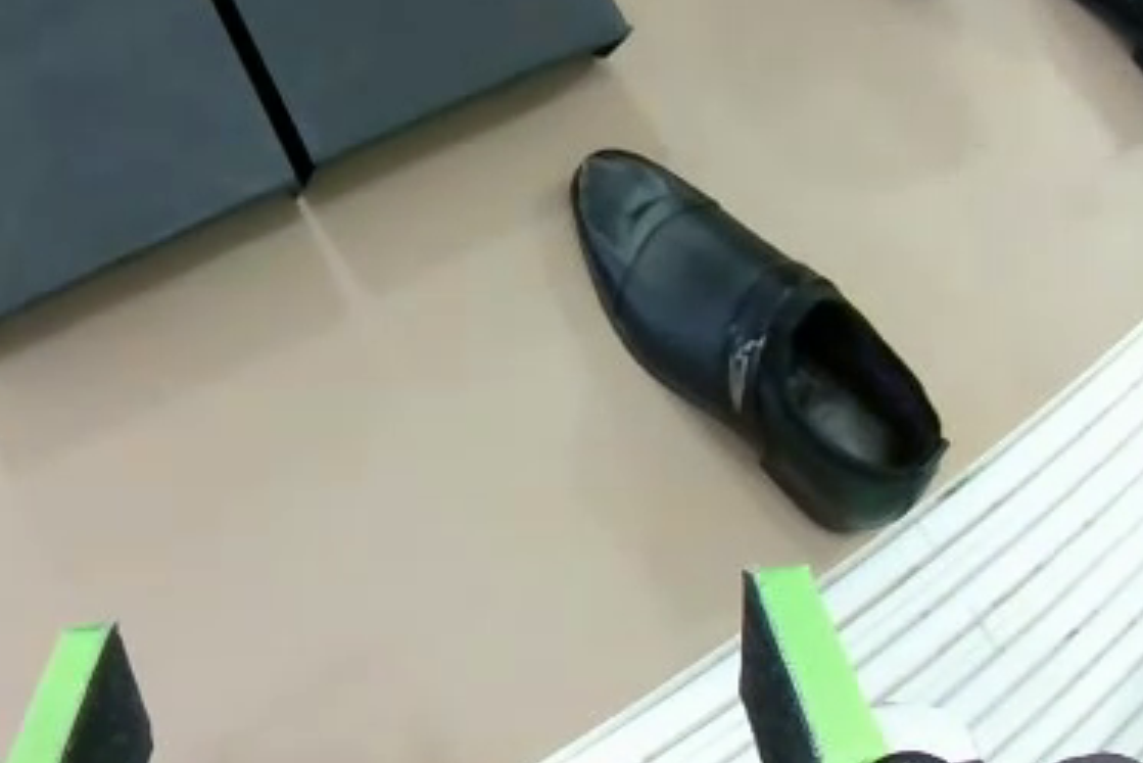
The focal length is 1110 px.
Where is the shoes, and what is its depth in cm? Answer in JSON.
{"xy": [755, 332], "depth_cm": 56.2}
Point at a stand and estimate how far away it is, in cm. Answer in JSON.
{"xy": [219, 16], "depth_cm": 63.5}
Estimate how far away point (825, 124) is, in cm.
70.8
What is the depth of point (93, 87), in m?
0.590
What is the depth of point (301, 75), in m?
0.613
